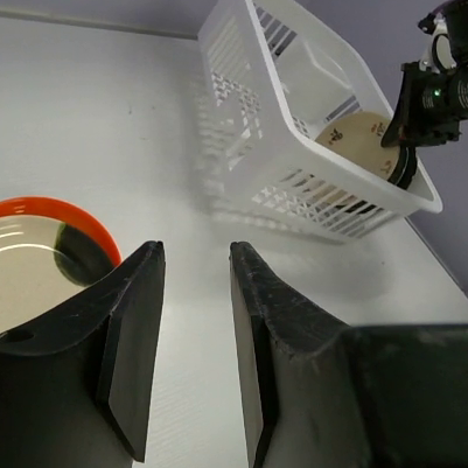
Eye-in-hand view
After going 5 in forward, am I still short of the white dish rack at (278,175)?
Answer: yes
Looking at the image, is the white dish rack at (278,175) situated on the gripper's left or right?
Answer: right
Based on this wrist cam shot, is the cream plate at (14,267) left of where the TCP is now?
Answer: yes
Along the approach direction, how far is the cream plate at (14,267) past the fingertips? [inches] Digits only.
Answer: 5.0
